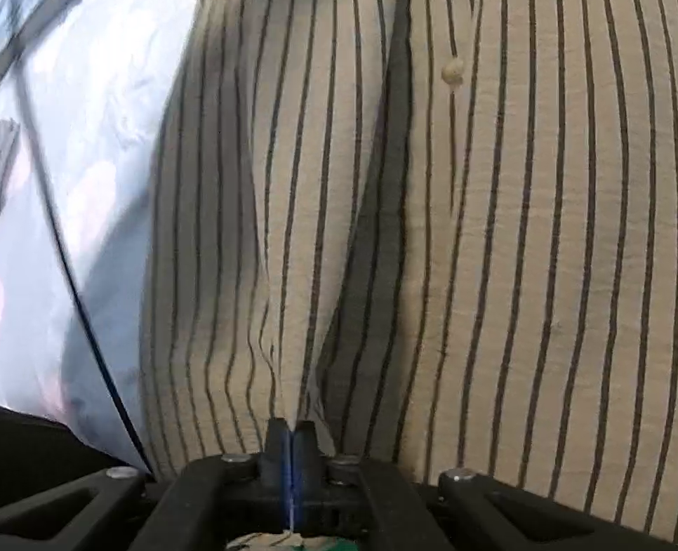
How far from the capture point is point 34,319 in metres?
0.34

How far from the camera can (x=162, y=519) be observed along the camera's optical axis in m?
0.07

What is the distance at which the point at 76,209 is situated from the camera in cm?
34.7

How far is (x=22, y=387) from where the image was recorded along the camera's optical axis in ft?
1.08

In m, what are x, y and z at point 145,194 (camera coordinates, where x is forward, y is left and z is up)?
(0.301, 0.117, 0.050)

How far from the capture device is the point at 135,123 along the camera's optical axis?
33.4 cm

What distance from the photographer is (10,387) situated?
1.118 feet

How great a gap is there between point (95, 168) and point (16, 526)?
1.103ft

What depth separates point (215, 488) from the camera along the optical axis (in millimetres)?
83

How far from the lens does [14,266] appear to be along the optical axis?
1.240 ft

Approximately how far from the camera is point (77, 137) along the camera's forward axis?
1.243 ft

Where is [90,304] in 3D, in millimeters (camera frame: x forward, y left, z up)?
(305, 157, -17)

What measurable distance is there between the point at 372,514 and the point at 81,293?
0.29 metres

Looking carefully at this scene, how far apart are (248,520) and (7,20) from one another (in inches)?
24.76

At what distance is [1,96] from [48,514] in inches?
25.58

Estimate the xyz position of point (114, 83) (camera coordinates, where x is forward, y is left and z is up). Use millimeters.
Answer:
(370, 176, 157)

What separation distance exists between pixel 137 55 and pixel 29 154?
6.32 inches

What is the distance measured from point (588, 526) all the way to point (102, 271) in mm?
308
